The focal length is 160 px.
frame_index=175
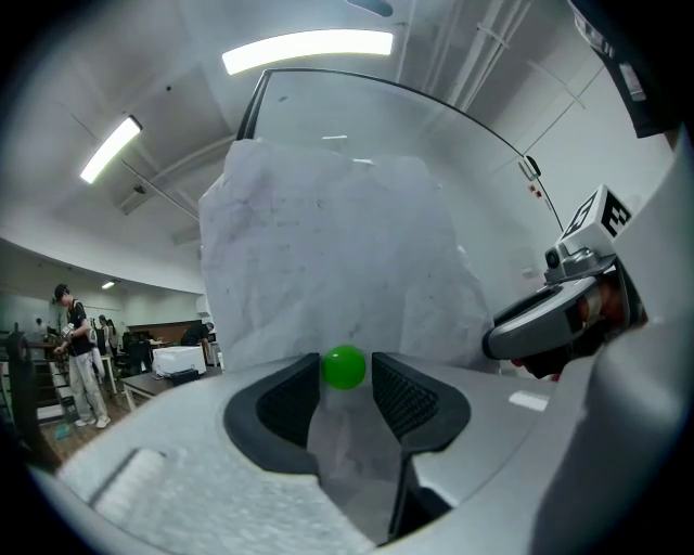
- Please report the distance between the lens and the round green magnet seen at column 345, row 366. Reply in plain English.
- Along the camera's viewing axis, the round green magnet seen at column 345, row 366 is 103mm out.
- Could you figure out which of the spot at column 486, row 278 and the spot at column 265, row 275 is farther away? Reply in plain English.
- Of the spot at column 486, row 278 and the spot at column 265, row 275, the camera is farther from the spot at column 486, row 278.
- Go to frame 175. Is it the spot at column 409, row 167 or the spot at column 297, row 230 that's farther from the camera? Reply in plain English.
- Measured from the camera, the farther of the spot at column 409, row 167 and the spot at column 297, row 230 is the spot at column 409, row 167.
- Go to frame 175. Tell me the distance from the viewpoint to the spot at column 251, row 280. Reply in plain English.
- The distance from the camera to the spot at column 251, row 280 is 100mm.
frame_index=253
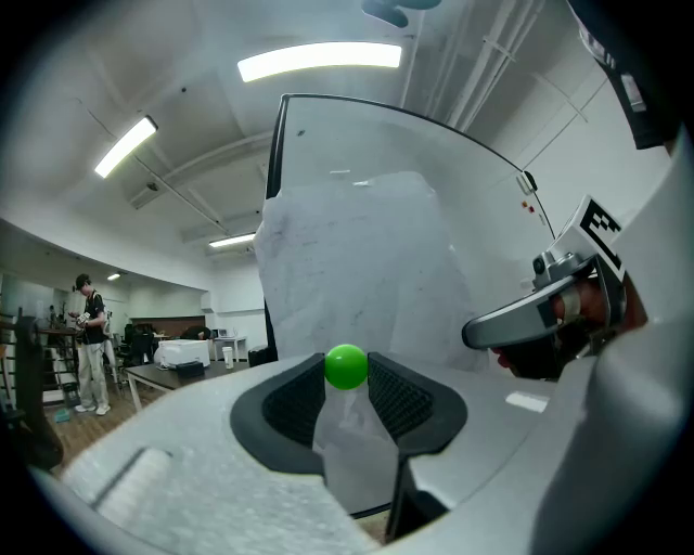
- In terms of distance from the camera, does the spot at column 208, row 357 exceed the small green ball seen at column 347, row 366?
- Yes
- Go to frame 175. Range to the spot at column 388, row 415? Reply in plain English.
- From where the picture was taken, the spot at column 388, row 415 is about 86mm away.
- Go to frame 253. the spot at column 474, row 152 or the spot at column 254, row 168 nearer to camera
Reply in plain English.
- Between the spot at column 474, row 152 and the spot at column 254, row 168, the one that comes first in depth is the spot at column 474, row 152.
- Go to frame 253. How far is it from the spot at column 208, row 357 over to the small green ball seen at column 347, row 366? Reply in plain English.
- distance from the spot at column 208, row 357 to the small green ball seen at column 347, row 366 is roughly 1926mm
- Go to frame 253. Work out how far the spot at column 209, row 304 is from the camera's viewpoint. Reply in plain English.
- The camera depth at the spot at column 209, row 304 is 3610mm.
